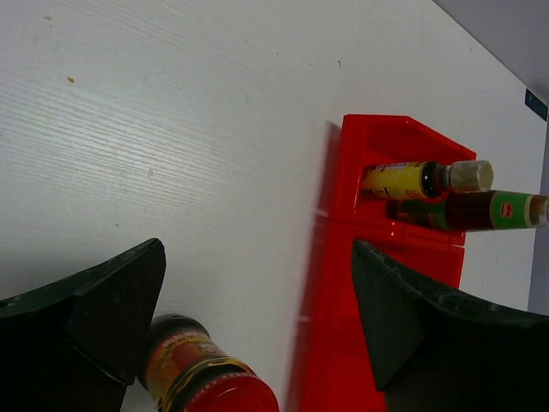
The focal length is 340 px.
> From where the camera is, is pixel x=319, y=254 the more distant one compared to pixel x=156, y=90?
Yes.
> Next, the distance between pixel x=196, y=15 and pixel x=181, y=27. Roughly is fine.
0.02 meters.
> What's the distance to pixel x=196, y=15 from the camera position? Roughly is fine.
0.31 meters.
> Next: pixel x=331, y=349 or pixel x=181, y=27, which is closer to the camera?
Pixel x=181, y=27.
> Say which is more distant from the camera: pixel x=330, y=169 or pixel x=214, y=306.
Pixel x=330, y=169.
